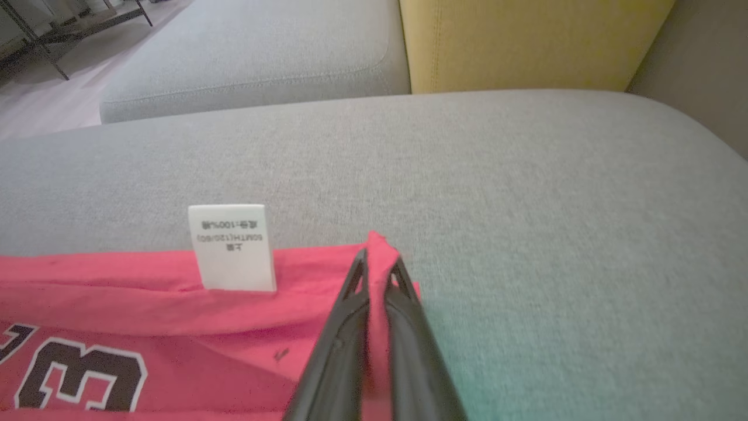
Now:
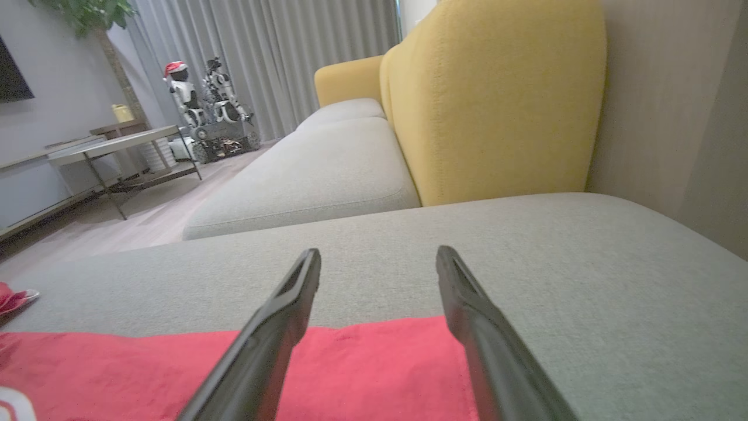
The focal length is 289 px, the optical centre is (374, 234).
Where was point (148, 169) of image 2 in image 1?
[88, 10]
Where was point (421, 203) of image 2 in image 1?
[409, 83]
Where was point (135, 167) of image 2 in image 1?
[68, 8]
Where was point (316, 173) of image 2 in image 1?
[266, 25]
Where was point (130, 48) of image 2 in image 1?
out of view
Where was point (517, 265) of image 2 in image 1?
[516, 224]
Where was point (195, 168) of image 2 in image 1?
[142, 9]
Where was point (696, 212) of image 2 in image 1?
out of view
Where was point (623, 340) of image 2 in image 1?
[644, 384]
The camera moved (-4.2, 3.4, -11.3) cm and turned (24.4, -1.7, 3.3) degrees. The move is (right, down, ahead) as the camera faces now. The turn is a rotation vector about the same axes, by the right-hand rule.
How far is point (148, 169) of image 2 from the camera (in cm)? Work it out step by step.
Match in image 1: (88, 10)
Lens distortion: too large to triangulate
Depth by eye ≈ 289.9 cm
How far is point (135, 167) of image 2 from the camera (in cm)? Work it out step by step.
Match in image 1: (68, 8)
Lens distortion: too large to triangulate
Depth by eye ≈ 268.0 cm
